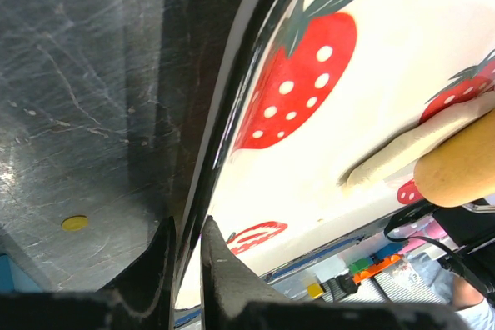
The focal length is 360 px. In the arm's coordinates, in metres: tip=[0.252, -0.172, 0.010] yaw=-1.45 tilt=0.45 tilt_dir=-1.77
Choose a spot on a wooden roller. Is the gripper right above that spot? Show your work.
Wooden roller: at (486, 160)
Spot straight below the gripper: (184, 215)
Gap right in the image ~ 0.159 m
Gap up in the image ~ -0.017 m (measured in the arm's xy plane; from this camera angle, the point appears above the landing spot)
Image right, in the arm's axes = (cos(yaw), sin(yaw)) = (cos(-1.45), sin(-1.45)) = (0.121, -0.993)
Image up, in the arm's axes = (-sin(yaw), cos(yaw)) = (0.993, 0.121)
Move = gap right * image right + gap up * image up = 0.159 * (0.121, -0.993) + (-0.017) * (0.993, 0.121) = (0.002, -0.160) m
Target = tip + move = (0.252, -0.172) + (0.002, -0.160) = (0.254, -0.332) m
Length of the move = sqrt(0.002**2 + (-0.160)**2) = 0.160 m
Lined up (within 0.02 m)? 0.160 >= 0.02, so no
